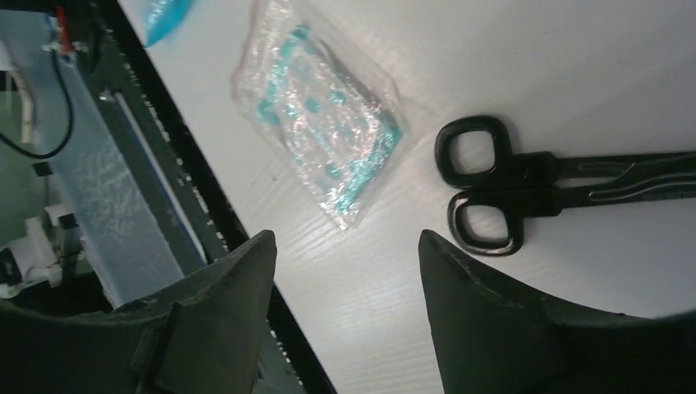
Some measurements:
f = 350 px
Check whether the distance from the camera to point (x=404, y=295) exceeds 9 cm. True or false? true
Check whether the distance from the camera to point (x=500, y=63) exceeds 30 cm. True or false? false
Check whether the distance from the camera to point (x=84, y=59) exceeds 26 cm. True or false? true
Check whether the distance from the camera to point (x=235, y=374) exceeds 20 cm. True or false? false
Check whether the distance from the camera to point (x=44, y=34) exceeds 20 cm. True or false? true
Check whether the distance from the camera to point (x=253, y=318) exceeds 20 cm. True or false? false
